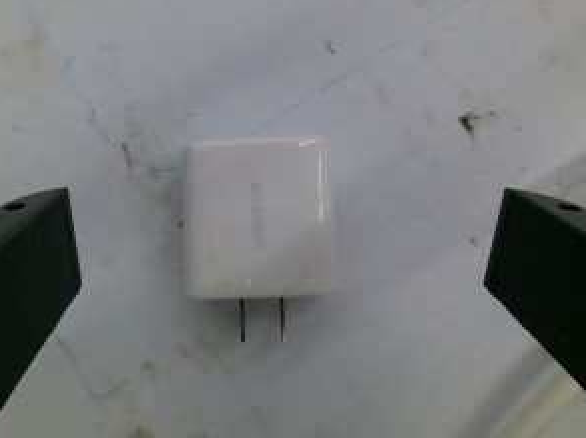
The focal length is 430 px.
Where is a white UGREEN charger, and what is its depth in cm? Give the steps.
Location: (260, 204)
Opposite edges: (184, 242), (333, 237)
Size in pixels = √((333 - 184)² + (242 - 237)²) = 149 px
Physical size ≈ 4.5 cm
Depth = focal length × physical size / size in pixels = 430 × 4.5 / 149 = 13.0 cm
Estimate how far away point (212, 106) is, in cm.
16.4
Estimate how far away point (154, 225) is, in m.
0.160
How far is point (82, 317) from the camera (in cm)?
15.7
